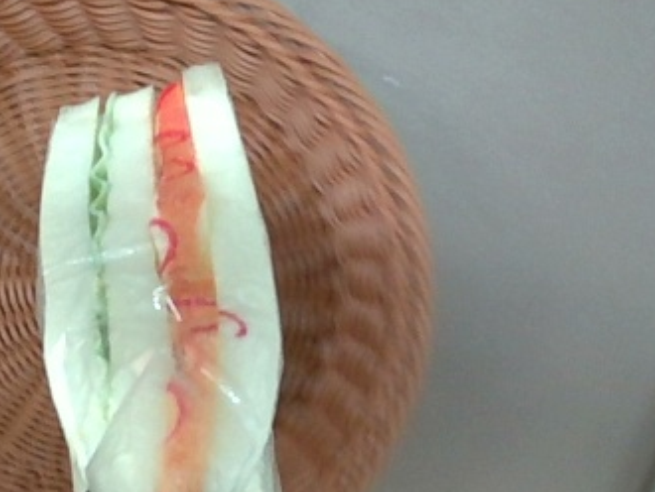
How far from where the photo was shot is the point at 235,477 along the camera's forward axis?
134 millimetres

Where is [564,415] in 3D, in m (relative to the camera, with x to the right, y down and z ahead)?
(0.116, 0.084, 0.398)

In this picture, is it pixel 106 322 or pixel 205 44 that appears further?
pixel 205 44

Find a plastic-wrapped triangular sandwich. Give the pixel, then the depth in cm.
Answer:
(157, 336), 14.5 cm

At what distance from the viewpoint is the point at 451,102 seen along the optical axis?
0.37m

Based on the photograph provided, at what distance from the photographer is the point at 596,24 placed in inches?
14.46

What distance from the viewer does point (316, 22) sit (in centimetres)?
35.7

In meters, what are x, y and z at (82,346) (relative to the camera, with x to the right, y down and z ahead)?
(-0.048, 0.020, 0.145)

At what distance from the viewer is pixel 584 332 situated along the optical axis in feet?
1.29

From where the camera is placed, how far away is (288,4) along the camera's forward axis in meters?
0.35

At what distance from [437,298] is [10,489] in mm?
231

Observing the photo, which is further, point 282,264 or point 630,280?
point 630,280

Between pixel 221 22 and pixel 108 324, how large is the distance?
0.623 ft

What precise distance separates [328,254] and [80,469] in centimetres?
23.2

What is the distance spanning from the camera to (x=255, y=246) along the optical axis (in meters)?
0.16

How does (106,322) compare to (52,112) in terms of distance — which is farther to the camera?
(52,112)

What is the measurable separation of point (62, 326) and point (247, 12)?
188 mm

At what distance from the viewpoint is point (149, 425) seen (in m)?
0.14
